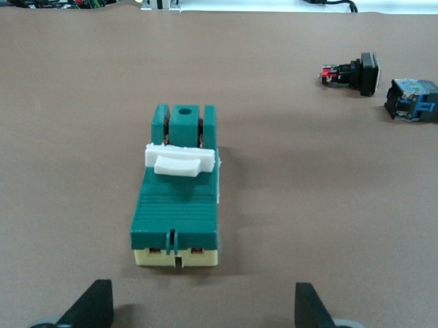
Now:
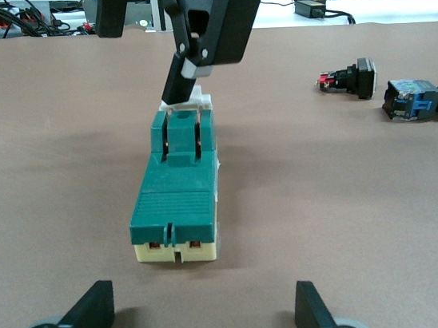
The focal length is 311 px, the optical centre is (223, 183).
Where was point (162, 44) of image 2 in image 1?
[158, 24]
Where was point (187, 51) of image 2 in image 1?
moved
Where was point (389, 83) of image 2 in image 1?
[393, 82]
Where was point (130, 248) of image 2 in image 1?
[129, 250]
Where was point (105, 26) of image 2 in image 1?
moved
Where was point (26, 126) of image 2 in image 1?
[16, 110]
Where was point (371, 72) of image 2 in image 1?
[375, 68]
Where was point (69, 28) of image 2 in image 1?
[59, 0]
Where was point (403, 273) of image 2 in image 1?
[403, 284]
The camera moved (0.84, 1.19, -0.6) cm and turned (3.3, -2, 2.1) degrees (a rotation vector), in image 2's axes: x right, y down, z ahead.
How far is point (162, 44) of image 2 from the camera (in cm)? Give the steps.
Same point in image 1: (158, 24)
Lens distortion: small
With the camera's turn undone = (158, 24) rotated by (-3.3, 2, -2.1) degrees = (166, 49)
Disparity in y = 49 − 44 = 5 px, too small to triangulate
Estimated depth ≈ 58.9 cm
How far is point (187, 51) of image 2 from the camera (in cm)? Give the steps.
Same point in image 1: it moved, so can't triangulate
Estimated depth ≈ 20.2 cm
